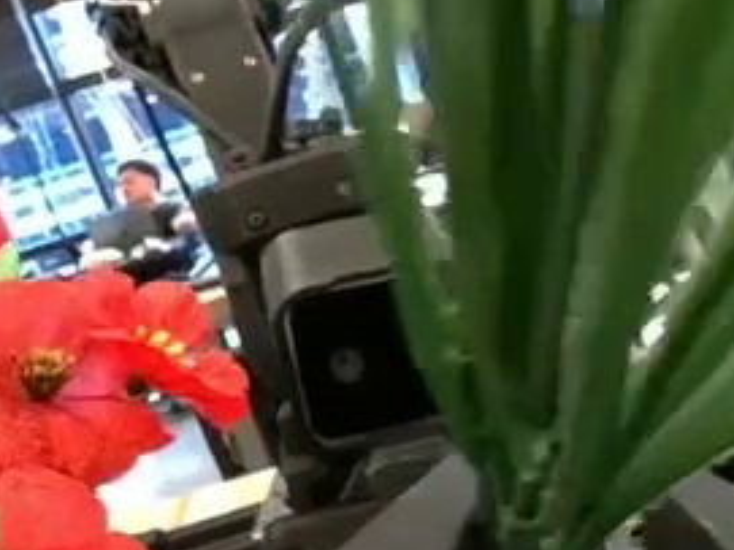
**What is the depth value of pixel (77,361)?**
Maybe 156 mm.

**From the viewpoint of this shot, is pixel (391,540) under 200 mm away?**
Yes

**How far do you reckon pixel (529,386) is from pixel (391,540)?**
I get 19 mm.

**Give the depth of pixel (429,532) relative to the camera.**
About 80 mm from the camera.

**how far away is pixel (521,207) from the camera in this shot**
Its depth is about 71 mm.

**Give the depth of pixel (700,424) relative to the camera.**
Its depth is about 71 mm.

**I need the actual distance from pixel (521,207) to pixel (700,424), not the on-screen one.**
24 mm

